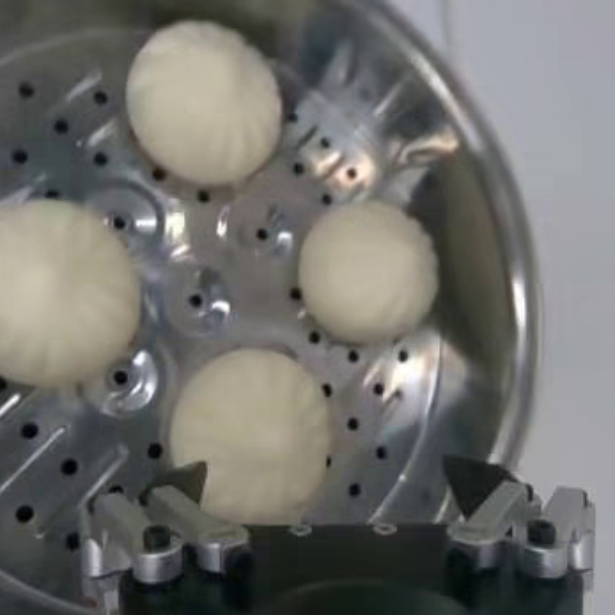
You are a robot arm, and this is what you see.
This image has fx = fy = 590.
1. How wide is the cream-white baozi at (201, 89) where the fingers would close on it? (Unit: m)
I'd say 0.08 metres.
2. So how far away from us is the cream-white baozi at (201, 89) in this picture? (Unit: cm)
26 centimetres.
